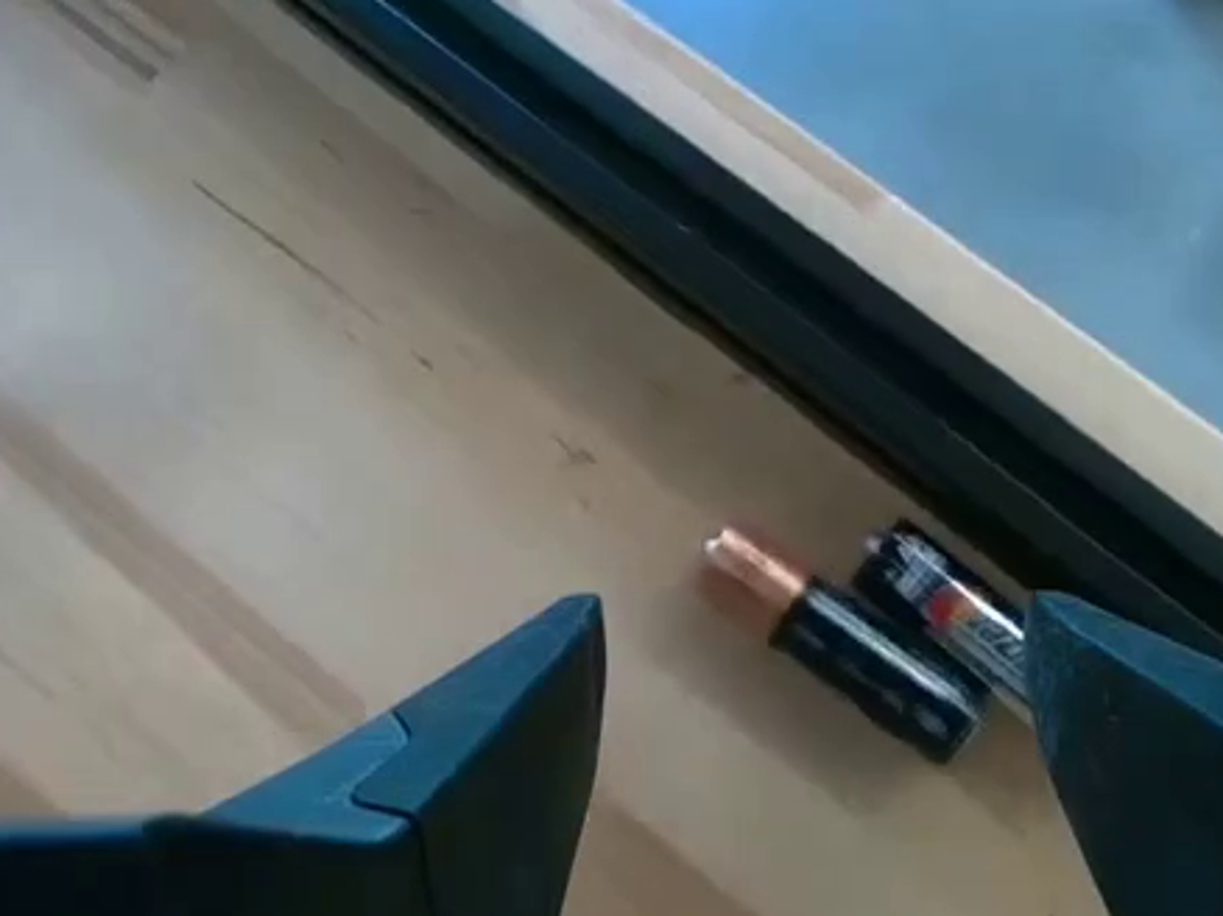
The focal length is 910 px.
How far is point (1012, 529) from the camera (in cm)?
14.4
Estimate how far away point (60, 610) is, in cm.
15.2
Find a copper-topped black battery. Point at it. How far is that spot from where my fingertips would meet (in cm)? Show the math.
Where the fingertips would meet: at (828, 629), depth ≈ 10.9 cm
Copper-topped black battery: at (920, 696), depth ≈ 13.6 cm
Forward = object depth - fingertip depth = 13.6 - 10.9 = 2.7 cm
Right of the fingertips ≈ 1.7 cm
Down from the fingertips ≈ 1.5 cm
Total distance = √(forward² + right² + down²) = √(2.7² + 1.7² + 1.5²) = 3.5 cm
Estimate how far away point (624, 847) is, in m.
0.143
